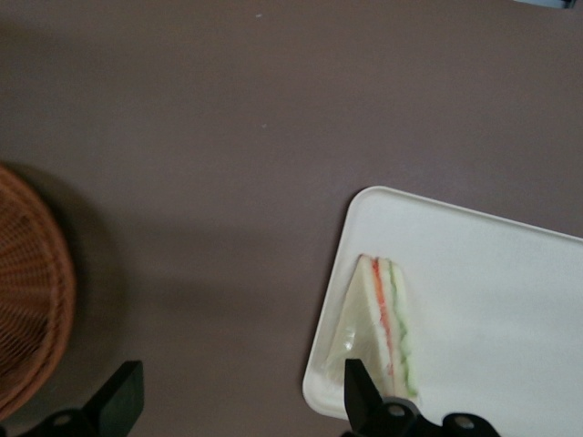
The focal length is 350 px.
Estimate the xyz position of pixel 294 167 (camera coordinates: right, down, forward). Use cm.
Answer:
(0.1, -6.2, 39.6)

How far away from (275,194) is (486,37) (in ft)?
0.987

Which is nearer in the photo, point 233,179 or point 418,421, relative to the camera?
point 418,421

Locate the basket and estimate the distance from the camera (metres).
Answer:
(32, 291), 0.374 metres

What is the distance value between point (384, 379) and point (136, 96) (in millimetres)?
390

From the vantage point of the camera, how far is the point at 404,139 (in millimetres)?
400

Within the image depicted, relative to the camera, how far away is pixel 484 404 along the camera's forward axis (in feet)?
1.344

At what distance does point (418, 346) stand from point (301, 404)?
0.150m

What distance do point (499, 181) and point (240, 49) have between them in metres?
0.330

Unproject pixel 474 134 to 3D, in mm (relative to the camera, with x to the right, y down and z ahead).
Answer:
(206, -102, 403)

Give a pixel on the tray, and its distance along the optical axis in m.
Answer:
(492, 300), 0.408 m

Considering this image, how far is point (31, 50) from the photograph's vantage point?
38.1cm

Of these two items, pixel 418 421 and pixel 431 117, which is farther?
pixel 431 117

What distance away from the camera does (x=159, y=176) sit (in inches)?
15.39

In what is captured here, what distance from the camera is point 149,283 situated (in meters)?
0.392

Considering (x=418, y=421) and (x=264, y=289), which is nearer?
(x=418, y=421)

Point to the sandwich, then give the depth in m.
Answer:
[383,328], 0.359 m

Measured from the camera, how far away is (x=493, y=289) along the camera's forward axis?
407 millimetres

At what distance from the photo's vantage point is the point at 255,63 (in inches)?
15.41

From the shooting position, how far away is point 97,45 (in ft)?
1.259
